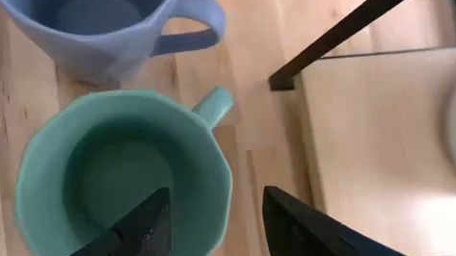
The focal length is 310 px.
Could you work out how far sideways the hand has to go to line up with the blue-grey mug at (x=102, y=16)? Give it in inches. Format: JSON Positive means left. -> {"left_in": 2.9}
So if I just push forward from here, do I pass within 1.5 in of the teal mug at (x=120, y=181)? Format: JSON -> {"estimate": false}
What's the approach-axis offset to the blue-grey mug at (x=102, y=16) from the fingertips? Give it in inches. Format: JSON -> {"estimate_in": 5.9}
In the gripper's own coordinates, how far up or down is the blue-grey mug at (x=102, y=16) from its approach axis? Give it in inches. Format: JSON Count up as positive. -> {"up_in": 2.6}
